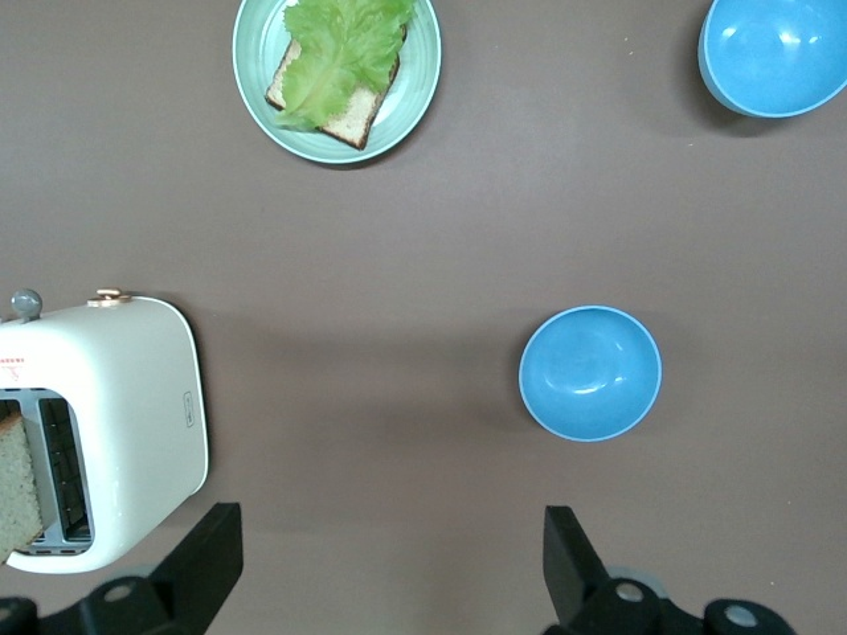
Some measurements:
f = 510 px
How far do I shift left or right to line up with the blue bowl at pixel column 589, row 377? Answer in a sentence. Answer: The side offset from the fingertips to the blue bowl at pixel column 589, row 377 works out to 177 mm to the right.
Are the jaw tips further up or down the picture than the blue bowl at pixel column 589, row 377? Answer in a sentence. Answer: The jaw tips are further down in the picture.
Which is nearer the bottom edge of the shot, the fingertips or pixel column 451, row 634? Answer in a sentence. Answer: Pixel column 451, row 634 is closer to the bottom edge than the fingertips.
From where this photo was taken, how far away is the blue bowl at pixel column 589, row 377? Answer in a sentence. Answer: The blue bowl at pixel column 589, row 377 is at a depth of 531 mm.
